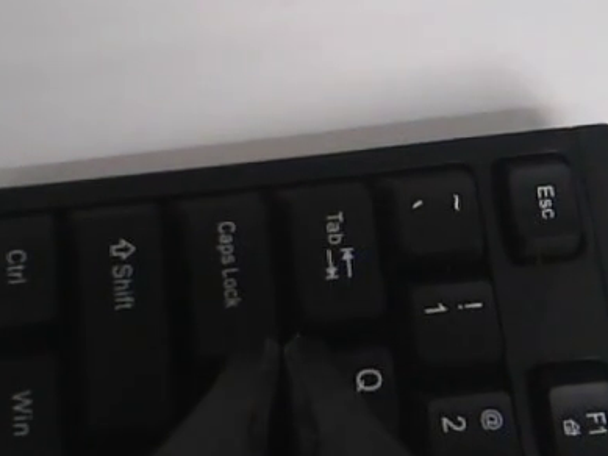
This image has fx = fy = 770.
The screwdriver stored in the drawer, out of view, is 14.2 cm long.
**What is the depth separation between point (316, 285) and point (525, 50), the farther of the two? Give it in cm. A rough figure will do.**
3

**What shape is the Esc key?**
It is roughly square with rounded corners.

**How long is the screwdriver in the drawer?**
The screwdriver in the drawer is 14.2 cm long.

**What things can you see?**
Black keyboard, pale surface, dark gripper tips

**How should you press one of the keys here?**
Gently, straight down, then release

